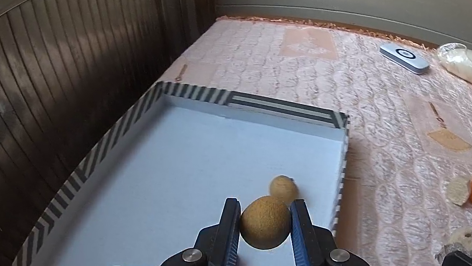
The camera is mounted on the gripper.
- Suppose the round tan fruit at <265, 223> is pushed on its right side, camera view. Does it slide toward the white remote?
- No
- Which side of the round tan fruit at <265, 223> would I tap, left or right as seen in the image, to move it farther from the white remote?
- Right
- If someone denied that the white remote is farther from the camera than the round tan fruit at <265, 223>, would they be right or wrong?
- Wrong
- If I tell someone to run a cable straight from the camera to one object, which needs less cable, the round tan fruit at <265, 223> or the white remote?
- The round tan fruit
